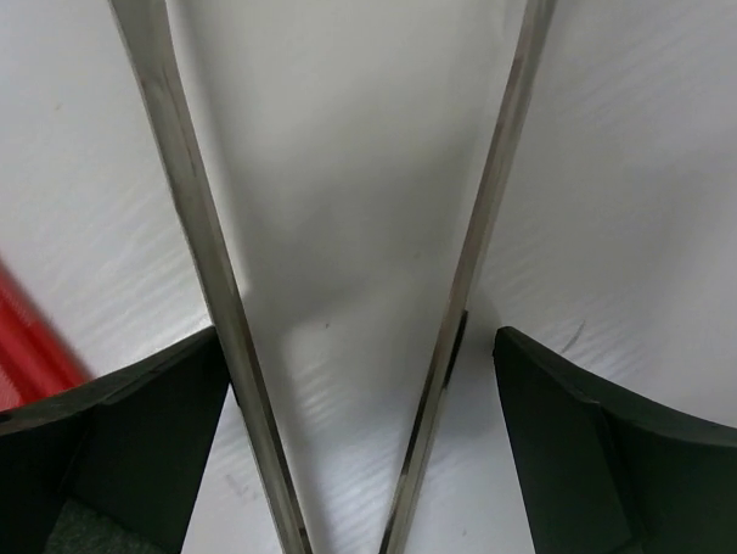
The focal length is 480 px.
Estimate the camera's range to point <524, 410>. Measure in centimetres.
11.7 cm.
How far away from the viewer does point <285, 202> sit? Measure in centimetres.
14.5 cm.
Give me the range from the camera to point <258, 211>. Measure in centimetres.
14.6 cm.
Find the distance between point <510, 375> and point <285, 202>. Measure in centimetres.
8.3 cm.
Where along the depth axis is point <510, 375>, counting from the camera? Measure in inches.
5.2 in.
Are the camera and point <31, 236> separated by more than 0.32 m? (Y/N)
N.
